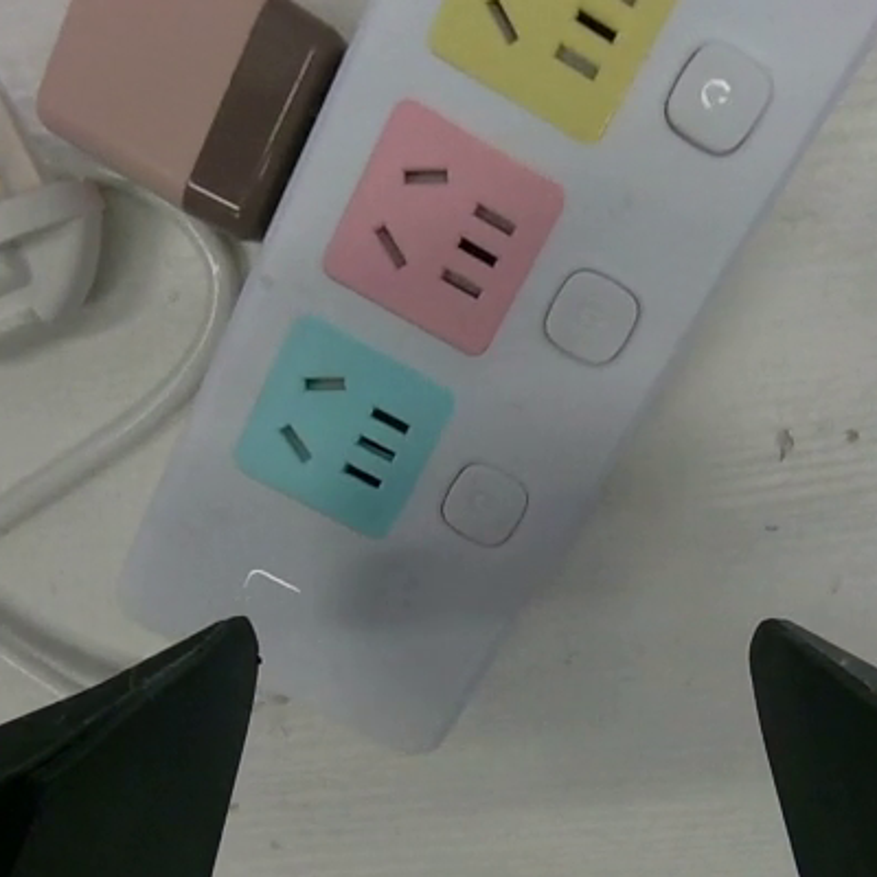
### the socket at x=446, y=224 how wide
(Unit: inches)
roughly 1.3 inches

